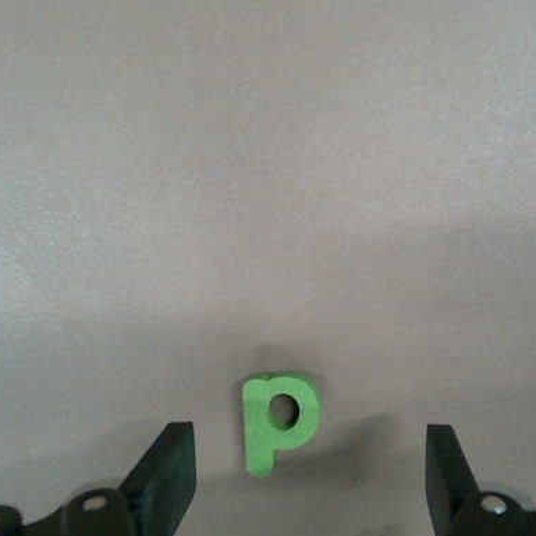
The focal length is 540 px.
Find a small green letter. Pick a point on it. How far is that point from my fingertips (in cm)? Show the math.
Where the fingertips would meet: pixel (308, 466), depth ≈ 16.4 cm
Small green letter: pixel (269, 436), depth ≈ 17.4 cm
Forward = object depth − fingertip depth = 17.4 − 16.4 = 1.0 cm
Right of the fingertips ≈ -1.3 cm
Down from the fingertips ≈ -0.6 cm
Total distance = √(forward² + right² + down²) = √(1.0² + (-1.3)² + (-0.6)²) = 1.7 cm
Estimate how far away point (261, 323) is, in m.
0.179
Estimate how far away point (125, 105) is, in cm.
17.4
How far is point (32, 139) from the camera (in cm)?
17.3
